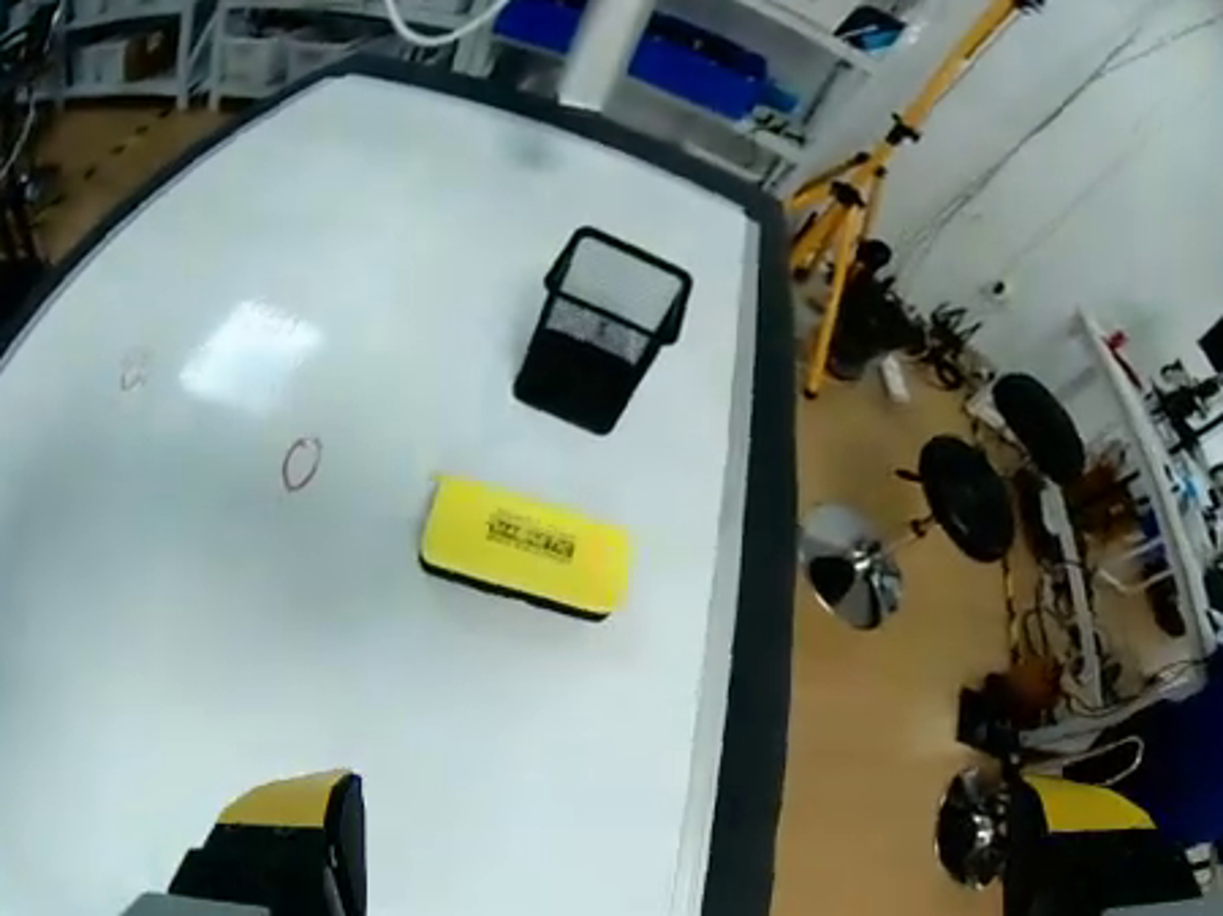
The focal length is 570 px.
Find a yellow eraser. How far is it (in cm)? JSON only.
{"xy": [498, 539], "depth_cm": 28.2}
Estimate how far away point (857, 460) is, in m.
1.807
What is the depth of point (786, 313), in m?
0.547
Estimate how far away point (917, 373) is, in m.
2.306
